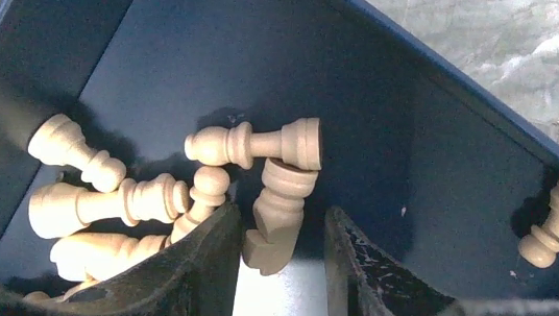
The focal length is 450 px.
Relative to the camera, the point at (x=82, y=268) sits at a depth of 151 mm.
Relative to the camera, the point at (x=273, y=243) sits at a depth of 141 mm.
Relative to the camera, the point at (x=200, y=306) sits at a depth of 87 mm.
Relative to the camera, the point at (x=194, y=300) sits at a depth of 83 mm.
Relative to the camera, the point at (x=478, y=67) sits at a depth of 137 mm.
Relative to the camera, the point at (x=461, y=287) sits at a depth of 151 mm.
